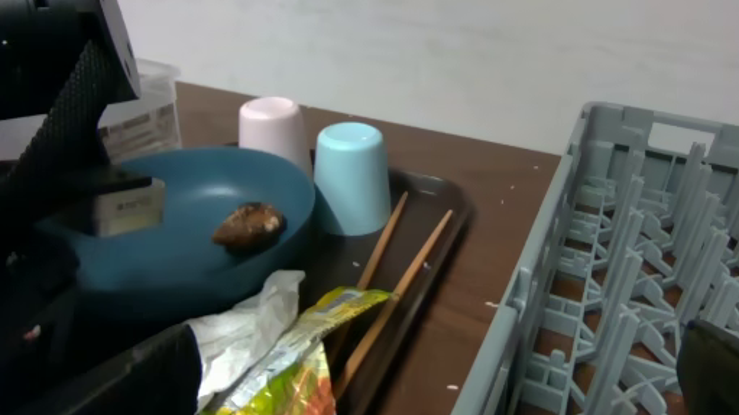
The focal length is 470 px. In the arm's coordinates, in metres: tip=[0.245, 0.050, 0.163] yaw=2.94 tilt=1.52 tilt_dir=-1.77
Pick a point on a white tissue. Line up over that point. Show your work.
White tissue: pixel (237, 333)
Going straight down, the gripper lands: below the image
Gap right in the image ≈ -0.111 m
Gap up in the image ≈ 0.129 m
Image right, in the arm's axes = (cos(yaw), sin(yaw)) = (cos(2.94), sin(2.94)) = (-0.980, 0.200)
Image up, in the arm's axes = (-sin(yaw), cos(yaw)) = (-0.200, -0.980)
Move = gap right * image right + gap up * image up = -0.111 * (-0.980, 0.200) + 0.129 * (-0.200, -0.980) = (0.083, -0.149) m
New position = tip + move = (0.245, 0.050) + (0.083, -0.149) = (0.328, -0.099) m
Length of the move = sqrt(0.083^2 + (-0.149)^2) = 0.171 m
Lined up already (within 0.02 m)? 0.171 >= 0.02, so no
